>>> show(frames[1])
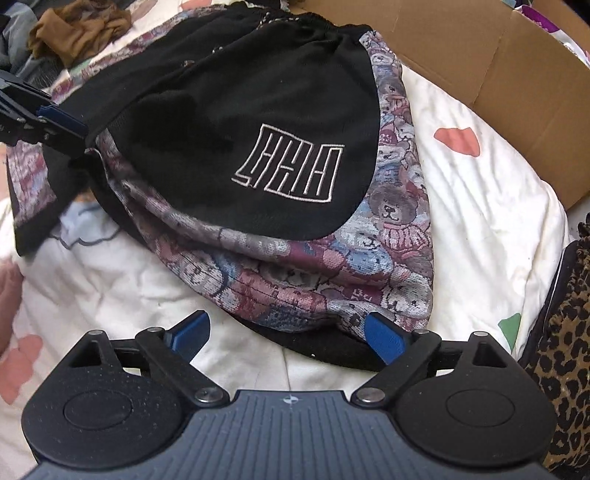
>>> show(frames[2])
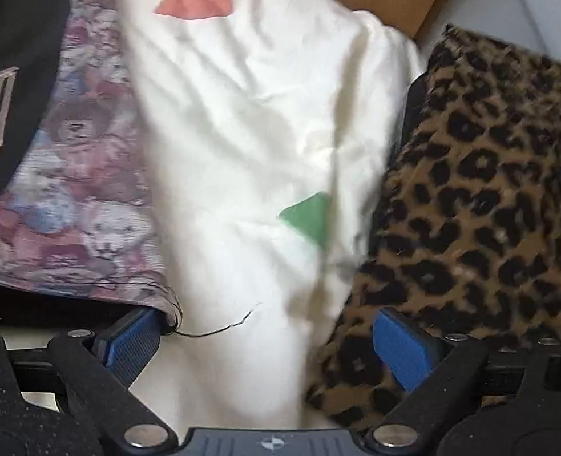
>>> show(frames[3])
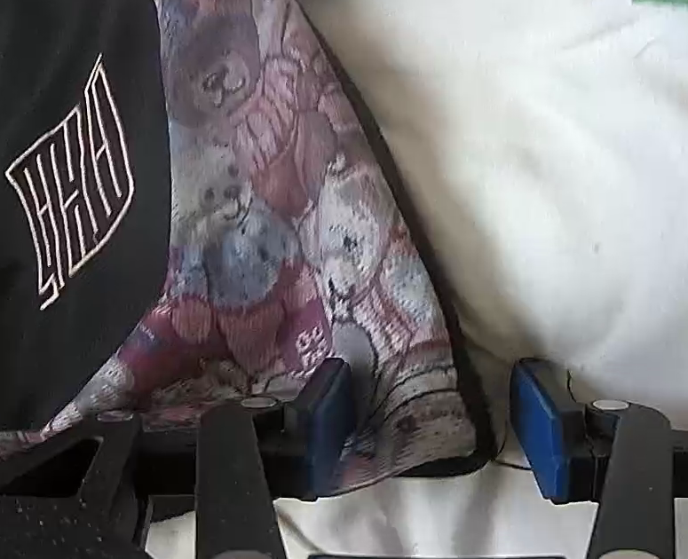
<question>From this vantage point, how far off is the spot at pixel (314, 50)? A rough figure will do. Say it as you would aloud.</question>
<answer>One hundred eighty-one millimetres.</answer>
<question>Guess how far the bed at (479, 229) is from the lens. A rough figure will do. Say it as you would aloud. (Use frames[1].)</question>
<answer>Two hundred twenty-five millimetres.</answer>
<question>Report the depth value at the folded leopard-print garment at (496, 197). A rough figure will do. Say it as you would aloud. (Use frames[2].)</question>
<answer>Two hundred seventeen millimetres.</answer>
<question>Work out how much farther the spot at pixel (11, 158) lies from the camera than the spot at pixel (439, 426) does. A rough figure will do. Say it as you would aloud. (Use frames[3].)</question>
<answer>One hundred forty millimetres.</answer>
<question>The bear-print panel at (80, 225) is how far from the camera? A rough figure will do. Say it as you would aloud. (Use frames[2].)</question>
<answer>Two hundred two millimetres.</answer>
